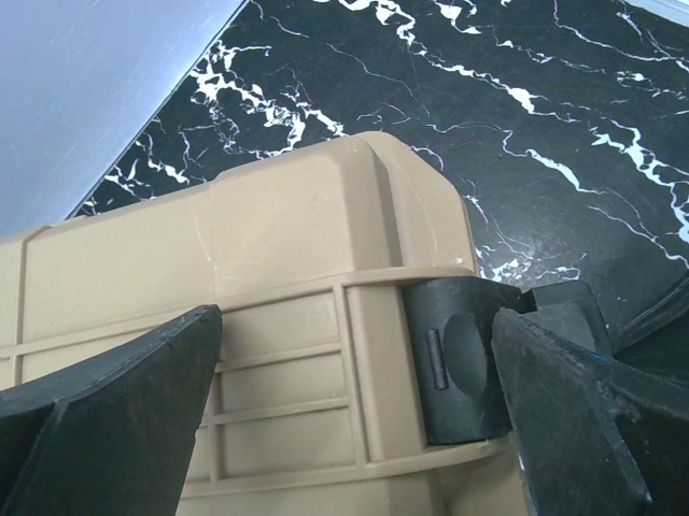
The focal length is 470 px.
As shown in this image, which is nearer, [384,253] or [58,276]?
[384,253]

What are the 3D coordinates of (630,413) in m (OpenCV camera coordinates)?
(0.046, 0.025, 0.072)

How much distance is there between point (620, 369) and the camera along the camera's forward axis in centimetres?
9.1

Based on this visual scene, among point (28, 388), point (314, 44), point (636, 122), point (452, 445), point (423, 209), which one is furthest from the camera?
point (314, 44)

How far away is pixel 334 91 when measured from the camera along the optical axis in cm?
42.7

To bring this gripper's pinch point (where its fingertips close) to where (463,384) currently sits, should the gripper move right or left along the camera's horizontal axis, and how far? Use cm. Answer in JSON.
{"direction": "right", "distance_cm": 3.2}

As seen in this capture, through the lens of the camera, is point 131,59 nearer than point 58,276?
No

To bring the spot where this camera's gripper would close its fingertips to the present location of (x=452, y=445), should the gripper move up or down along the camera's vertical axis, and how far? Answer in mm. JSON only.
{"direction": "down", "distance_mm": 37}

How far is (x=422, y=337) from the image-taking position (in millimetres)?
144

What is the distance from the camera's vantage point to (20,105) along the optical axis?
40.8 cm

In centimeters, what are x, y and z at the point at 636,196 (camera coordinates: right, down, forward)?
(21.1, -4.5, 32.5)

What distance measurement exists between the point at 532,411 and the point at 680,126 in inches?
12.65

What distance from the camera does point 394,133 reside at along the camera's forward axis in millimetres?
398

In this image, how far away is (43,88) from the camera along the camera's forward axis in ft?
1.35

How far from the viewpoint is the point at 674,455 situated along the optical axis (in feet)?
0.20

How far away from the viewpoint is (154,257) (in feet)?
0.56

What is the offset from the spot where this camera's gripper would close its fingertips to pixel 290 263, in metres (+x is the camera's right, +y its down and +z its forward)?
(-0.021, -0.017, 0.001)

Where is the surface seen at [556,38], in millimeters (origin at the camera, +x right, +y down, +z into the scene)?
(174, -181, 374)

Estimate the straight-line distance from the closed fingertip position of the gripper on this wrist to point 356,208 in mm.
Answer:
35

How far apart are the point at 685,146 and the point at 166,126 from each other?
1.502ft

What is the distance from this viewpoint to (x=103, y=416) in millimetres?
83

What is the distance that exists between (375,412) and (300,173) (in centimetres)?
8.0

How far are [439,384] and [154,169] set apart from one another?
16.43 inches

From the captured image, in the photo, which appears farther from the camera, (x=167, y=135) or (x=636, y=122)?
(x=167, y=135)

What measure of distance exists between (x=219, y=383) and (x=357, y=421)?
0.05 m

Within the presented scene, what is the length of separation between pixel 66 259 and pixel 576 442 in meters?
0.18

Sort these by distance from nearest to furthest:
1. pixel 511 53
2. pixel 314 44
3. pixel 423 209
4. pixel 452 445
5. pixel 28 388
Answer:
pixel 28 388, pixel 452 445, pixel 423 209, pixel 511 53, pixel 314 44
